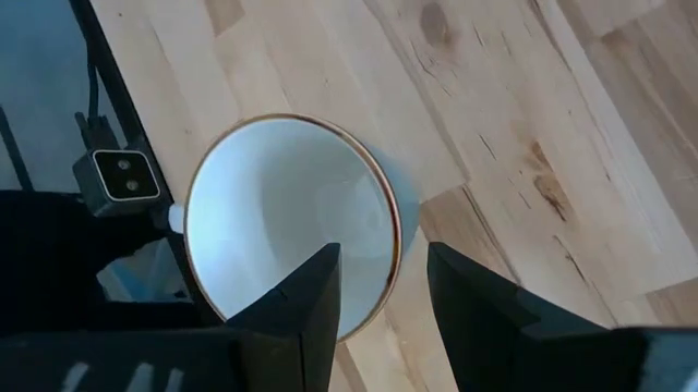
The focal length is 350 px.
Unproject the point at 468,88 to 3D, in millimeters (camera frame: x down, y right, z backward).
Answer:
(-70, 73, -228)

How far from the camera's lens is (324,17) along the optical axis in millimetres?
257

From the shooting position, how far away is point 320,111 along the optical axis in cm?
26.0

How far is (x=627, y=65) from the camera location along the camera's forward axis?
0.201 m

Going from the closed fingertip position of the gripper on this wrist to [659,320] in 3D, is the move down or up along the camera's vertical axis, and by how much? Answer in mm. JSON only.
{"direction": "down", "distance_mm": 54}

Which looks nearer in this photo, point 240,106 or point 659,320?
point 659,320

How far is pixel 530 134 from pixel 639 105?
59mm

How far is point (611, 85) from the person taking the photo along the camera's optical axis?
0.667 feet

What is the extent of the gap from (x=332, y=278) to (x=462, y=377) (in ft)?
0.125

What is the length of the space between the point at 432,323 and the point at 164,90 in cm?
29.1

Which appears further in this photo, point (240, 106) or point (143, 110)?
point (143, 110)

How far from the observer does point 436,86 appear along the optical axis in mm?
234

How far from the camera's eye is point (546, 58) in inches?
8.37

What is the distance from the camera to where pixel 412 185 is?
241mm

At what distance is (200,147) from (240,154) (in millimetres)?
171

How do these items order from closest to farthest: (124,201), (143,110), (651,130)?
(651,130) → (124,201) → (143,110)

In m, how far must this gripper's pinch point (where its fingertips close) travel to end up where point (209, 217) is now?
0.085

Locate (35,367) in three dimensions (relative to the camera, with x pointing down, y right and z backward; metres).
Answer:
(0.017, -0.031, -0.034)

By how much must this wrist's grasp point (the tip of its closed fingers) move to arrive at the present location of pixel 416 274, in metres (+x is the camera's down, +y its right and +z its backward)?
(0.035, 0.031, -0.134)

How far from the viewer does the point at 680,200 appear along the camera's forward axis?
7.75 inches

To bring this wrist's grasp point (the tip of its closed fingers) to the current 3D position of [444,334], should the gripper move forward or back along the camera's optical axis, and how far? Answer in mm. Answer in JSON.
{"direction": "back", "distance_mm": 19}

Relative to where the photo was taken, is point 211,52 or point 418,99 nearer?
point 418,99

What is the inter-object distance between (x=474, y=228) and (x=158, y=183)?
258mm

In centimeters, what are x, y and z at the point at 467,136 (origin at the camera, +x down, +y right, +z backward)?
(-3.9, 7.2, -22.9)

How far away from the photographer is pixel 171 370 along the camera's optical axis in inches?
1.37

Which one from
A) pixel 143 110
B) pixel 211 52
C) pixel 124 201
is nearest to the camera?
pixel 124 201

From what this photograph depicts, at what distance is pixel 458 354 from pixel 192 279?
11.19 inches
